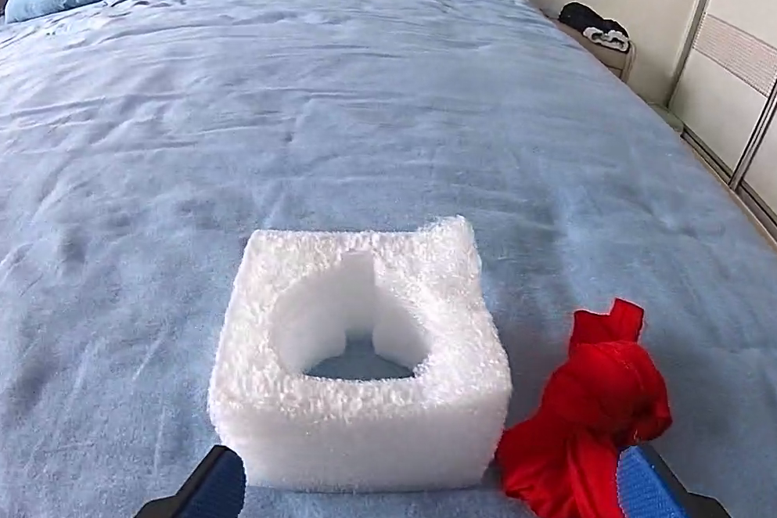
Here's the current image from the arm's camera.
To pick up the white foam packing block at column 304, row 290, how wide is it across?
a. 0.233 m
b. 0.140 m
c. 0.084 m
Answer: c
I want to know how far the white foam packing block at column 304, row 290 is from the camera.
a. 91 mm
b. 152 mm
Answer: b
